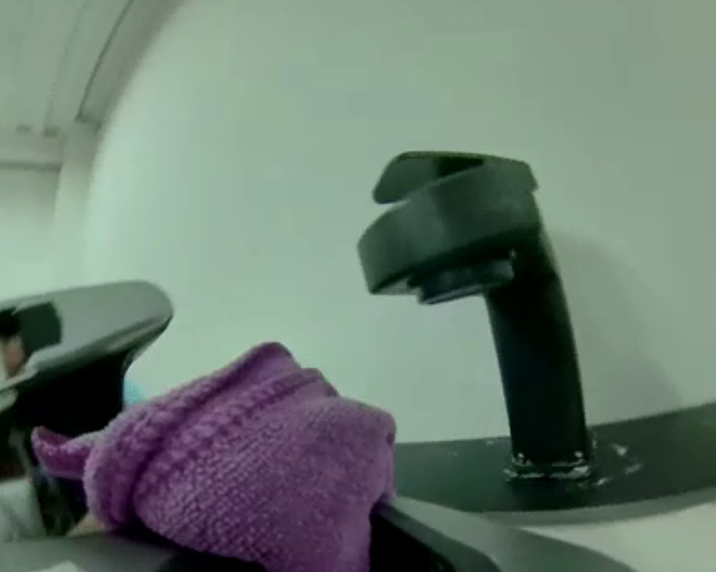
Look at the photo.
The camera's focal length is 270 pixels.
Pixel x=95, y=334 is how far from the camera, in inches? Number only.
3.2
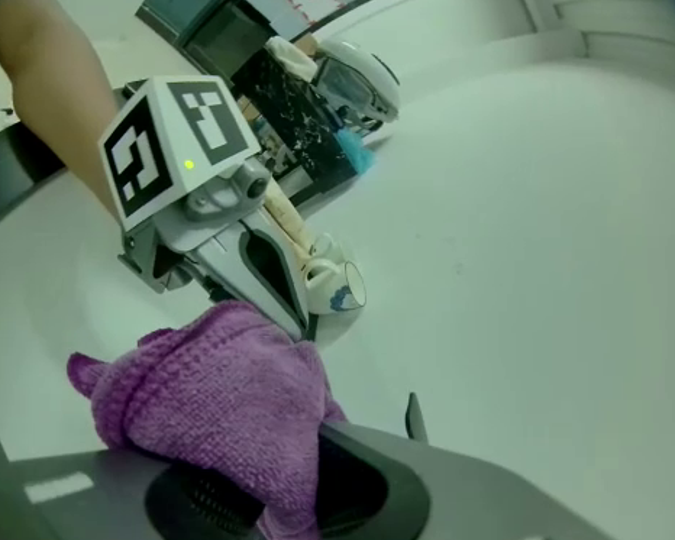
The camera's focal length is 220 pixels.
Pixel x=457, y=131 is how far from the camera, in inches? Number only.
27.5
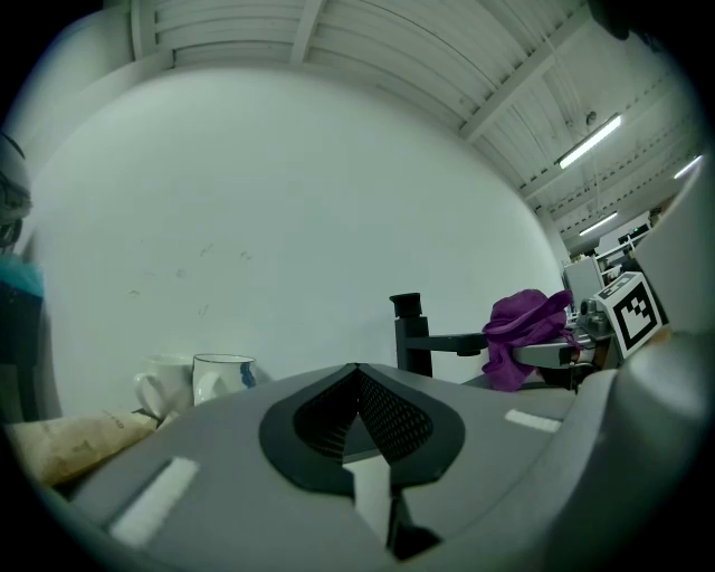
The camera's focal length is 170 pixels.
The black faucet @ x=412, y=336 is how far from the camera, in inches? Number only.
9.2
